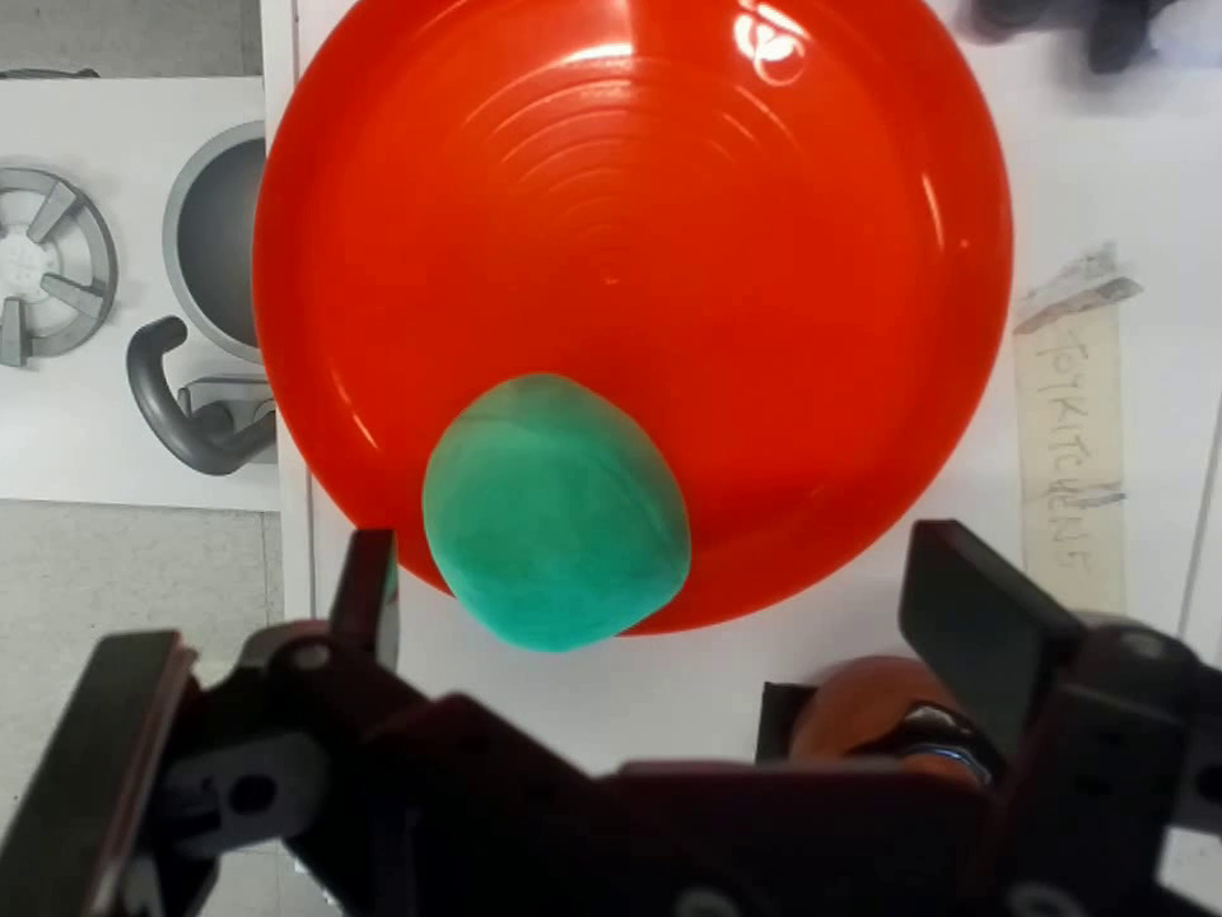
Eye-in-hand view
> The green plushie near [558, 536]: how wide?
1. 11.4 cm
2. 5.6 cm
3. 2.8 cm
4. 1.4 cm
2.
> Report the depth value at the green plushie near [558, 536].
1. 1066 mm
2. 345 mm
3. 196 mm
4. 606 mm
3.
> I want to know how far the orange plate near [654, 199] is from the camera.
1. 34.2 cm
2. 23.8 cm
2.
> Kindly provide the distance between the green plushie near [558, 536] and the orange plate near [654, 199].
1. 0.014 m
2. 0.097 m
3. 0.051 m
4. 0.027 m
2.
